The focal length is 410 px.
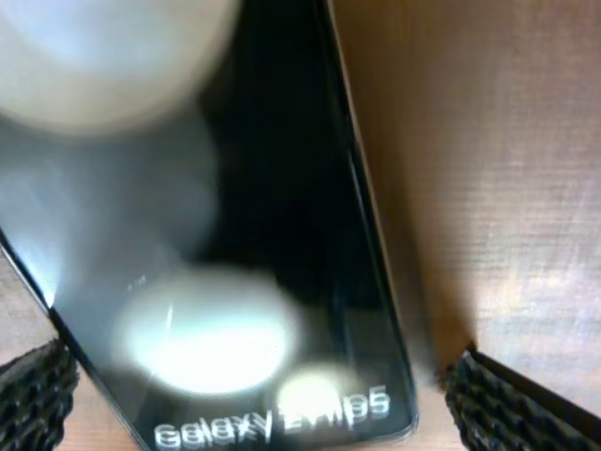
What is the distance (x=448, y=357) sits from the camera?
97 millimetres

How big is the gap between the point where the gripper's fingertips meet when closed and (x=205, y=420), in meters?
0.019

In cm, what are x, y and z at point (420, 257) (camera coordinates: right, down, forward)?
(2.4, 0.7, 8.5)

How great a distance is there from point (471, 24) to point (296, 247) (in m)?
0.047

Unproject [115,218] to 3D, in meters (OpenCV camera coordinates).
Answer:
(-0.035, -0.001, 0.074)

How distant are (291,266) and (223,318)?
0.019 meters

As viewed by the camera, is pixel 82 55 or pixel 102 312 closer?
pixel 82 55

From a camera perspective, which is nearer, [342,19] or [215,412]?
[342,19]

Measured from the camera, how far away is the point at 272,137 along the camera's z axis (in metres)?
0.070

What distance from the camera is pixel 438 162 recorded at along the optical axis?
0.077m

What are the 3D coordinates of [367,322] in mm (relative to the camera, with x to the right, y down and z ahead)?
(14, 21, 87)

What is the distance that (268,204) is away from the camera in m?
0.075

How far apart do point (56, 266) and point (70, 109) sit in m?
0.032

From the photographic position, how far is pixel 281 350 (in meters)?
0.088

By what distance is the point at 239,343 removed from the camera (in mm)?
87

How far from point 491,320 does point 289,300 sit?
1.80 inches

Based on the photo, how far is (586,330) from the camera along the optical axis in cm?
9.4

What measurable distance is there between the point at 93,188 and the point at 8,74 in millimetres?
22

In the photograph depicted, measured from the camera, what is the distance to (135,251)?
0.251 feet

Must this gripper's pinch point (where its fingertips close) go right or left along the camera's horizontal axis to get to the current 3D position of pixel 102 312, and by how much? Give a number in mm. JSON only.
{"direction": "left", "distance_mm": 34}

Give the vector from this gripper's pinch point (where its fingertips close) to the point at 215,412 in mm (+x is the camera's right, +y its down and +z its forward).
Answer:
(-12, 10, 0)

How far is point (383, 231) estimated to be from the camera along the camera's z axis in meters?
0.082

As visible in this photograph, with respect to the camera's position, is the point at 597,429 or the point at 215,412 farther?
the point at 215,412

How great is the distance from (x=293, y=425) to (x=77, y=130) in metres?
0.080
